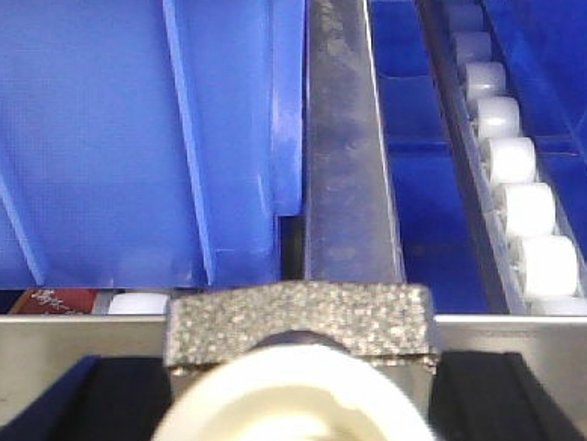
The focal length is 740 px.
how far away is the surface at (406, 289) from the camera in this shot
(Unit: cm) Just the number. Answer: 10
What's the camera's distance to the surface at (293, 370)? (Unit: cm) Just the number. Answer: 8
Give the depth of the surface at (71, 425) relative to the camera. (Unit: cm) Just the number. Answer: 9
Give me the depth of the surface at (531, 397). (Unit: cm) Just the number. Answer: 9
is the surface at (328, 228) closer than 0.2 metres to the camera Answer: Nope
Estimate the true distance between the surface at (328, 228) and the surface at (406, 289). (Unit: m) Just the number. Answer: 0.18
